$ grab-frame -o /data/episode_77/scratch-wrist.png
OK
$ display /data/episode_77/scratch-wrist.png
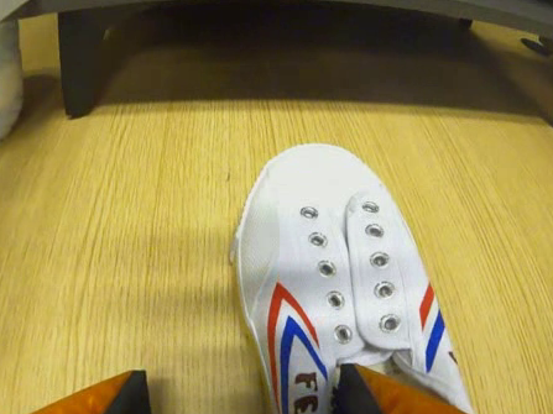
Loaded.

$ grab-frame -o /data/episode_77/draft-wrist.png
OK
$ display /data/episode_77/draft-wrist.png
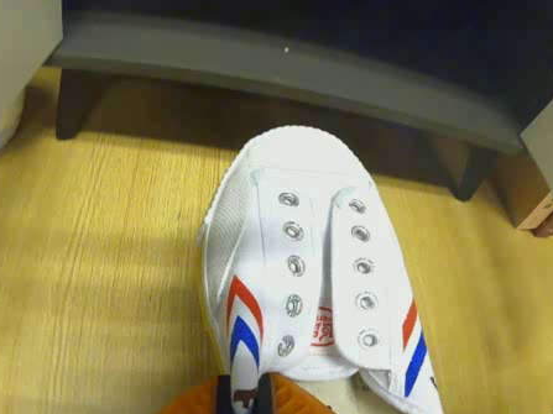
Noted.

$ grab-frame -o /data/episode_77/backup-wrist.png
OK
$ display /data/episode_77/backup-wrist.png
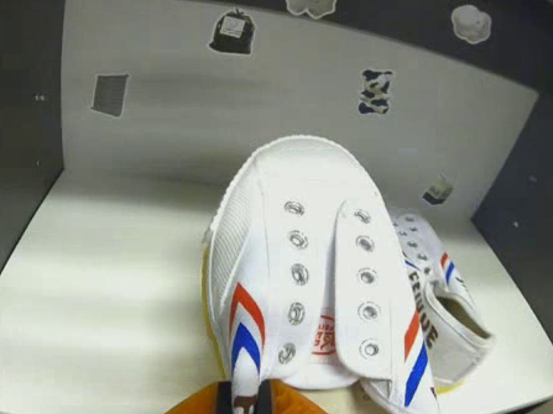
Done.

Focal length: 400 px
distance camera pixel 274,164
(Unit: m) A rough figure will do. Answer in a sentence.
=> In this image, the depth of pixel 274,164 is roughly 0.17 m.
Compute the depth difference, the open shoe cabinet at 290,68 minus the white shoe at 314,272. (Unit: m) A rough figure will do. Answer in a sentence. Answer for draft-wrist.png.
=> Depth-wise, the open shoe cabinet at 290,68 exceeds the white shoe at 314,272 by 0.14 m.
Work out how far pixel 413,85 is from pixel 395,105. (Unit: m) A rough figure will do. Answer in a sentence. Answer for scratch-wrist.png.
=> Pixel 395,105 lies at a distance from pixel 413,85 of about 0.05 m.
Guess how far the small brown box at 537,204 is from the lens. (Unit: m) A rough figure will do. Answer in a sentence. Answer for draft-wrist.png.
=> From the lens, the small brown box at 537,204 is about 0.46 m away.
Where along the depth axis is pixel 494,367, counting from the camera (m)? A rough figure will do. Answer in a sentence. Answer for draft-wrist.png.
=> Pixel 494,367 sits 0.38 m from the camera.
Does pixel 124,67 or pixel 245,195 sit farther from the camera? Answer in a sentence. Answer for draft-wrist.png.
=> Comparing how far pixel 124,67 and pixel 245,195 are from the camera, the farther is pixel 124,67.
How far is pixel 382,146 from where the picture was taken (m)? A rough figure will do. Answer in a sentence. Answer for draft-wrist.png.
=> The estimated depth of pixel 382,146 from the camera is 0.48 m.
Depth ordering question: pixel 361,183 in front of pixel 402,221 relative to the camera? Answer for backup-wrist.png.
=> Yes
